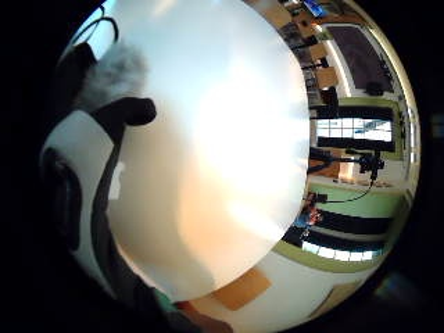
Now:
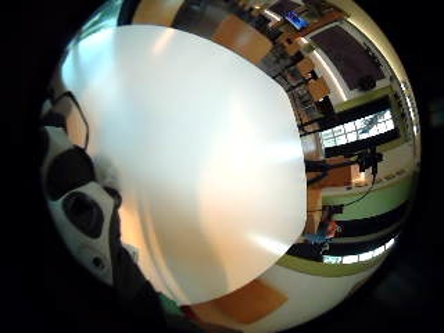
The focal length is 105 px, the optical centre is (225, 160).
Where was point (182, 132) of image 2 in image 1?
[175, 72]
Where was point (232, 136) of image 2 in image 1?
[252, 96]
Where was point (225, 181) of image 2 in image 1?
[238, 162]
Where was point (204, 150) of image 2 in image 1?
[211, 108]
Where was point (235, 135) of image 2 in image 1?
[255, 95]
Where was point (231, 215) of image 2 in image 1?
[239, 209]
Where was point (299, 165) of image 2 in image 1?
[304, 149]
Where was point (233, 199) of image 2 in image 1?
[245, 187]
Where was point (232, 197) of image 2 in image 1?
[243, 186]
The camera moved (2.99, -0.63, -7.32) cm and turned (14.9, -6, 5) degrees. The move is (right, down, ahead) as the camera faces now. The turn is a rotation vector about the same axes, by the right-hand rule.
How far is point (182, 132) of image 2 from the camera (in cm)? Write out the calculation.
Match in image 1: (175, 72)
Lens distortion: too large to triangulate
Estimated depth ≈ 16.1 cm
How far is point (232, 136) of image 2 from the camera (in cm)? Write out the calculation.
Match in image 1: (252, 96)
Lens distortion: too large to triangulate
Estimated depth ≈ 21.4 cm
